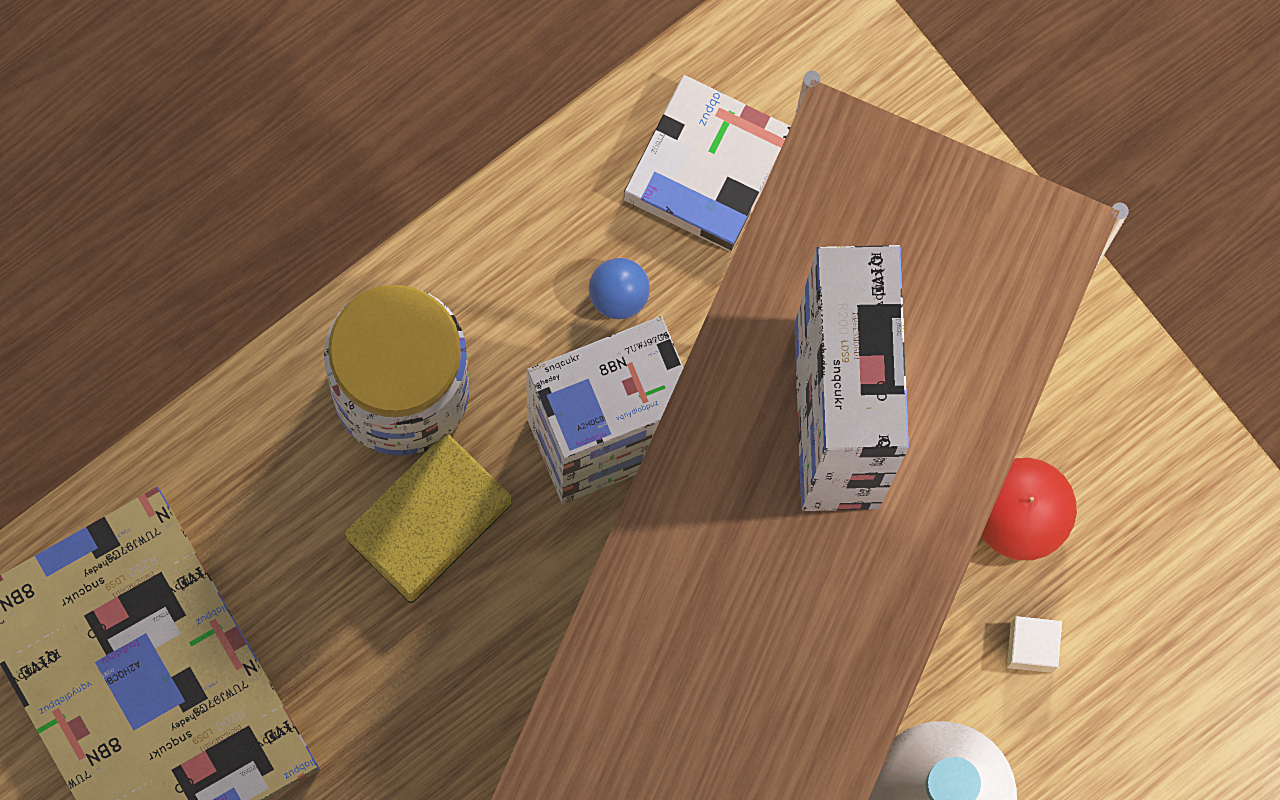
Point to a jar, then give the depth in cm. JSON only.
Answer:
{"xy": [397, 369], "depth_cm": 261.8}

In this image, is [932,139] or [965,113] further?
[965,113]

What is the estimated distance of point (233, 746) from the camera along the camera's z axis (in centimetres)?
268.6

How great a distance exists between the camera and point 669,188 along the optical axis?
275.4 cm

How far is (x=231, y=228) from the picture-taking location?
3.737 m

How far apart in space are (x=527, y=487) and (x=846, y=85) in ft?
1.116

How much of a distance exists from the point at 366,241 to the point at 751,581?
175.6 cm

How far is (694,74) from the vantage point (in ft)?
9.173

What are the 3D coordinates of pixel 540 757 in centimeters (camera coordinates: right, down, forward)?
(-4.7, 16.8, 200.3)

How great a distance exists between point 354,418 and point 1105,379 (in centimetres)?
49.4

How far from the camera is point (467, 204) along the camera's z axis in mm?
2776

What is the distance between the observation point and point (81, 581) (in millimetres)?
2703

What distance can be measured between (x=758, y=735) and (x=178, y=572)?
0.782 meters

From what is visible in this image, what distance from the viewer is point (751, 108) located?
2765 mm

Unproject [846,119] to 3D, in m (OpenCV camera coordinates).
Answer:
(0.100, -0.136, 2.065)

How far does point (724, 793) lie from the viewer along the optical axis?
2.002m

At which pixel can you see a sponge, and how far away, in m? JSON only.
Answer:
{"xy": [428, 518], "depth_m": 2.707}

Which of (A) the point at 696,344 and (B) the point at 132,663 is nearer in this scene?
(A) the point at 696,344
